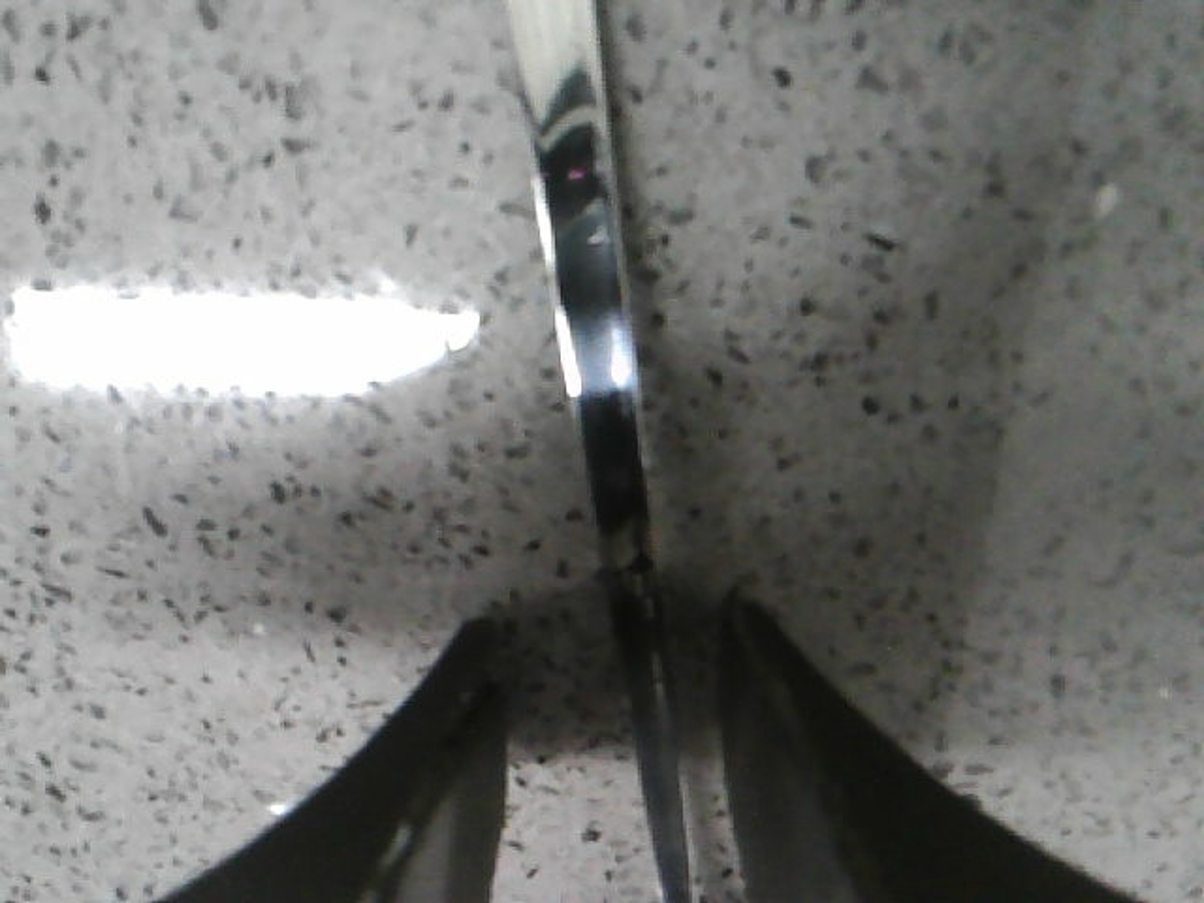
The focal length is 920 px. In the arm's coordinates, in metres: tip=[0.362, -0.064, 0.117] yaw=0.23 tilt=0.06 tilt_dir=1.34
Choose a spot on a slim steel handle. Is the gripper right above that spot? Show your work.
Slim steel handle: pixel (599, 377)
Going straight down, the gripper lands at: (618, 661)
Offset right in the image ≈ -0.001 m
Offset up in the image ≈ 0.039 m
Image right, in the arm's axes = (cos(yaw), sin(yaw)) = (cos(0.23), sin(0.23)) = (0.974, 0.228)
Image up, in the arm's axes = (-sin(yaw), cos(yaw)) = (-0.228, 0.974)
Move = offset right * image right + offset up * image up = -0.001 * (0.974, 0.228) + 0.039 * (-0.228, 0.974) = (-0.010, 0.038) m
Target = tip + move = (0.362, -0.064) + (-0.010, 0.038) = (0.352, -0.026) m
Length of the move = sqrt((-0.010)^2 + 0.038^2) = 0.039 m
Lined up (within 0.02 m)? 0.039 >= 0.02, so no
